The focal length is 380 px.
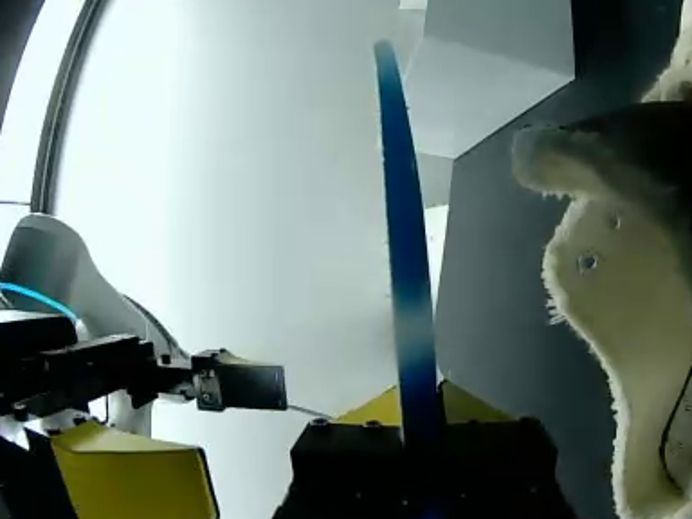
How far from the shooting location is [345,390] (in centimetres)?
158.3

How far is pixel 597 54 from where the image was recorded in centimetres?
22.2

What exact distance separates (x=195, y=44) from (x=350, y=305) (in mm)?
1369

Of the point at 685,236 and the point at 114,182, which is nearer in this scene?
the point at 685,236

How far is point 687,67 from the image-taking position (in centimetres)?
6.7

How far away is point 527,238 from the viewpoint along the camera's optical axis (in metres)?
0.34

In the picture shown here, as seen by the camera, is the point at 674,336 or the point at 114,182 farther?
the point at 114,182

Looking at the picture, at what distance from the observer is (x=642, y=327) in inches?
4.35

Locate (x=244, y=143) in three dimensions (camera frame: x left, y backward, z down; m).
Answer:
(0.435, -1.484, -0.467)

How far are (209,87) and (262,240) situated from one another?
27.95 inches

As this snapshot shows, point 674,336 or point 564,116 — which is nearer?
point 674,336

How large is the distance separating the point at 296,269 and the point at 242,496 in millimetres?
1129

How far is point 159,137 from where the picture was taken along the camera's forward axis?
1489 millimetres

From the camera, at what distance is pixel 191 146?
1489 millimetres

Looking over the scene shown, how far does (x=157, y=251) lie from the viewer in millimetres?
1535

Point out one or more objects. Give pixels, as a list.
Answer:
- insole (404,364)

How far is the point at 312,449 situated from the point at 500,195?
413 mm

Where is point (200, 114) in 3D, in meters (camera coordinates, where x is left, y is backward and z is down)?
(0.651, -1.474, -0.604)
